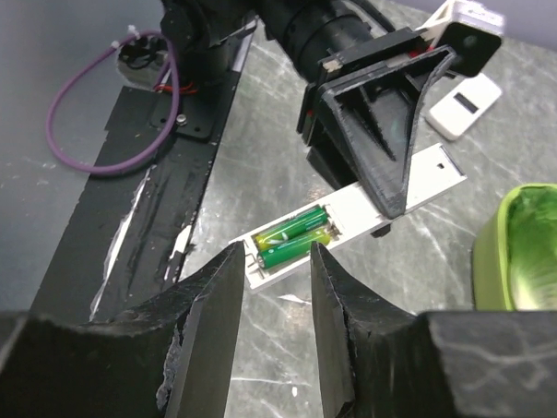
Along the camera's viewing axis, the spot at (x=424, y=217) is 43.9 cm out.
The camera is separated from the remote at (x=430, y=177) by 22.1 cm.
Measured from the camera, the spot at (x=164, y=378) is 6.1 cm away.
